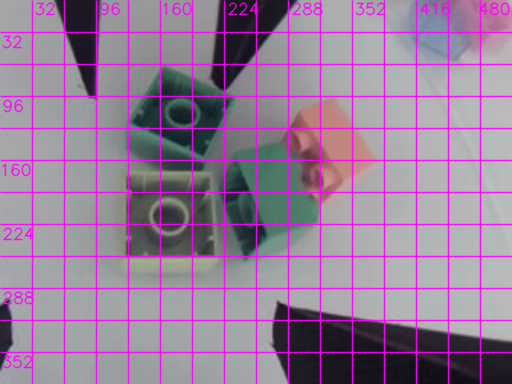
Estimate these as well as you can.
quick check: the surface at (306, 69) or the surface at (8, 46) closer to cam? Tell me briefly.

The surface at (8, 46) is nearer the lens.

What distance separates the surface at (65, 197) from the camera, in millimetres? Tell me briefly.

Around 158 mm.

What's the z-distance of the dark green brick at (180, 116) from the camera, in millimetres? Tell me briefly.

About 169 mm.

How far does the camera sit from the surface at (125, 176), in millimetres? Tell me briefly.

Its depth is about 145 mm.

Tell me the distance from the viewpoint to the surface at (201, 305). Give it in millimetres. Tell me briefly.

It's about 157 mm away.

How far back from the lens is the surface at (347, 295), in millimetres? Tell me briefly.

Approximately 174 mm.

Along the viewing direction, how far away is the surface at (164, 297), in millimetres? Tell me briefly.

It's about 154 mm away.

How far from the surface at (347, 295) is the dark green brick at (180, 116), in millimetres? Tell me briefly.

Around 97 mm, point to point.

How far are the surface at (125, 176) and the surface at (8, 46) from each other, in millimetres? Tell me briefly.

Around 102 mm, point to point.

